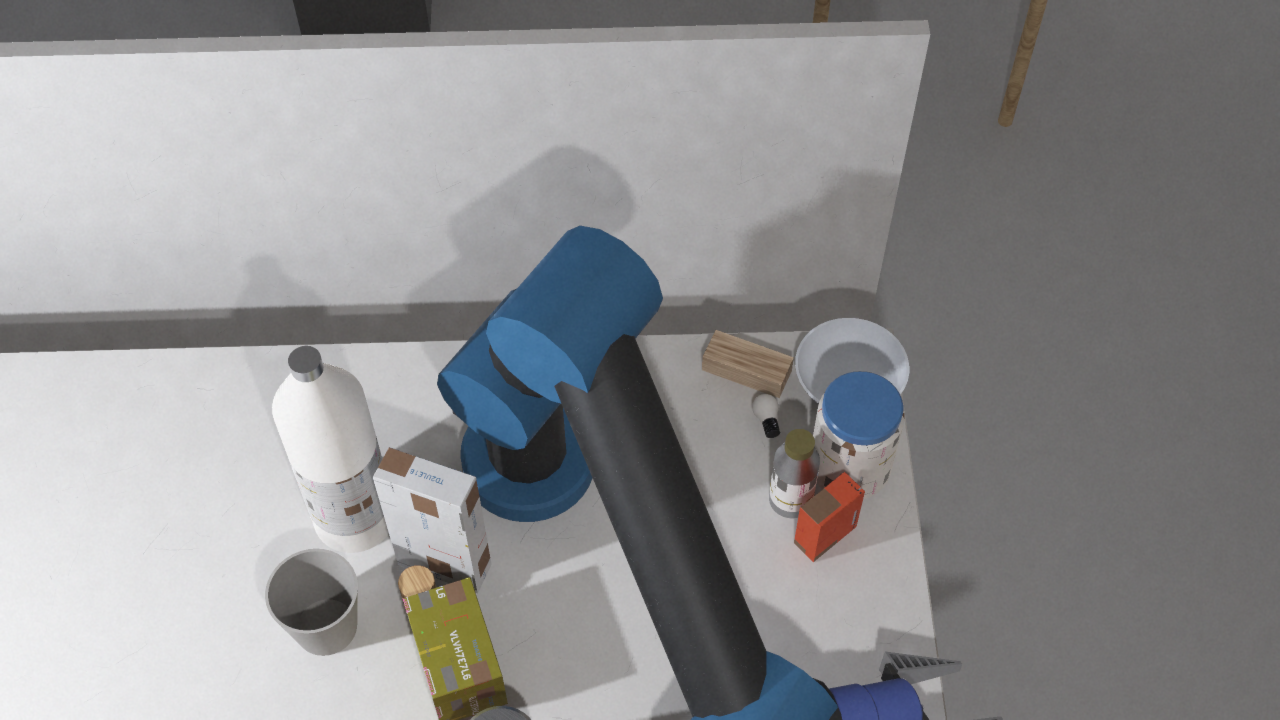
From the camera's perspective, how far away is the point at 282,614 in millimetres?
1643

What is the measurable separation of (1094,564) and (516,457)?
131.1 centimetres

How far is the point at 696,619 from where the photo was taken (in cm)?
142.0

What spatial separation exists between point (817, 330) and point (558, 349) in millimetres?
525

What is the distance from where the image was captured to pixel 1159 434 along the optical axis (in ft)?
9.13

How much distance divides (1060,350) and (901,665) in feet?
4.73

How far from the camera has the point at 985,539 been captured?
8.786 ft

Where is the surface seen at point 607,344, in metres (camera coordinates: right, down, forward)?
(-0.028, -0.013, 1.428)

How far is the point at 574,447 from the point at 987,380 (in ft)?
4.18

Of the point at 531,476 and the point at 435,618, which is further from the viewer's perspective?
the point at 531,476

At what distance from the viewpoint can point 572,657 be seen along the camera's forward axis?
65.76 inches

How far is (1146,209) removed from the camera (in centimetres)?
304.2

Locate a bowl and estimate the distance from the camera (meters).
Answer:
[849, 354], 1.862 meters

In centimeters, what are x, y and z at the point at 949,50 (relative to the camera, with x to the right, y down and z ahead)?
(61.4, -61.4, 325.7)

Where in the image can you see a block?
(747, 363)

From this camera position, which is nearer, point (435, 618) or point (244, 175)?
point (435, 618)

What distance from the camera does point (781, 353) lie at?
1833 mm

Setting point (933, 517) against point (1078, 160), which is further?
point (1078, 160)

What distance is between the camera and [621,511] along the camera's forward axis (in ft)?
4.71
